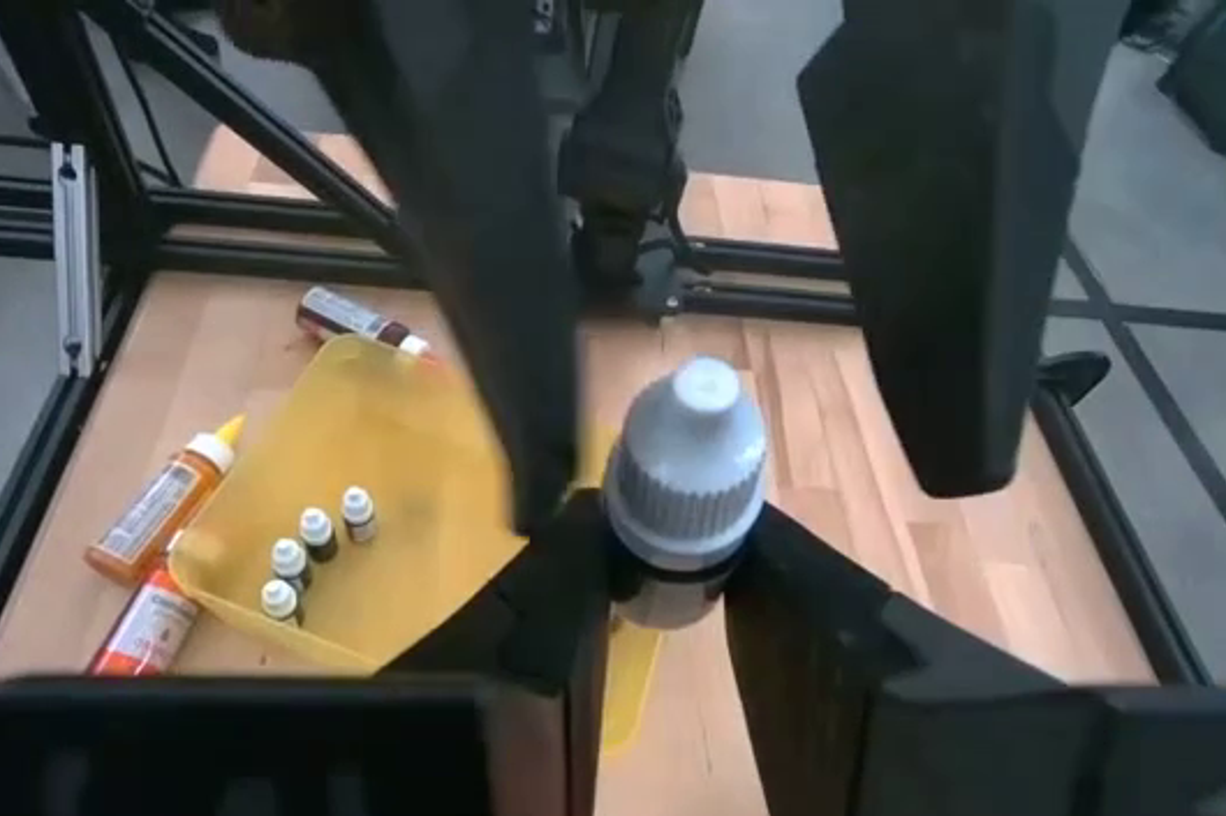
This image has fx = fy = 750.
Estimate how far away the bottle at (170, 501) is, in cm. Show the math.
Real span ≈ 11.9 cm
Edges: (104, 574), (242, 424)
Apparent span = √((242 - 104)² + (574 - 424)²) = 204 px
Depth = focal length × real span / apparent span = 750 × 11.9 / 204 = 43.8 cm
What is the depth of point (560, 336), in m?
0.076
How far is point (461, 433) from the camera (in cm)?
51.9
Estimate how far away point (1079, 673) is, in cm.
48.8
